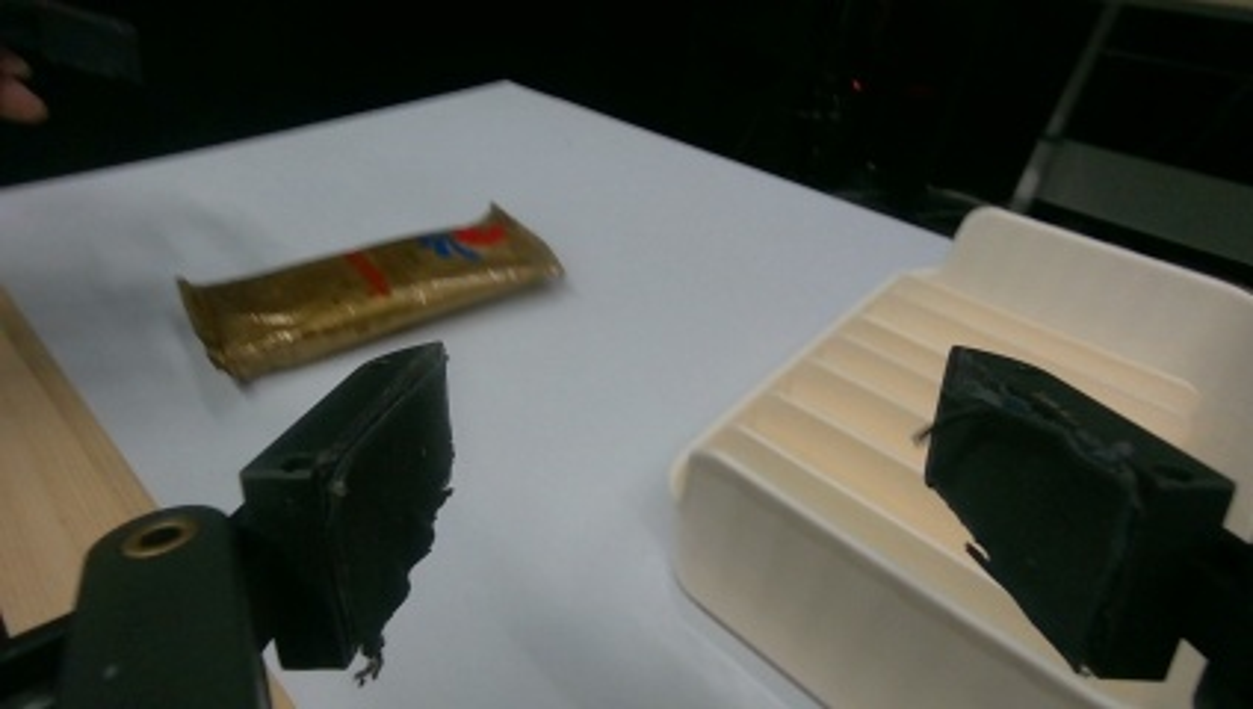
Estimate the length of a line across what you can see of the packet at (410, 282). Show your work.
Physical span ~ 19.3 cm
Edges: (195, 333), (549, 250)
Apparent span = sqrt((549 - 195)**2 + (333 - 250)**2) = 364 px
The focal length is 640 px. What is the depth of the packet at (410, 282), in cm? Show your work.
Distance = focal length * physical span / apparent span = 640 * 19.3 / 364 = 33.9 cm
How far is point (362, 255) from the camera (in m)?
0.373
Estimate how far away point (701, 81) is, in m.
1.620
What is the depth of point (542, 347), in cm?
35.6
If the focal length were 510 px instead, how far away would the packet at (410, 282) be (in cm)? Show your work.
Distance = focal length * physical span / apparent span = 510 * 19.3 / 364 = 27.0 cm
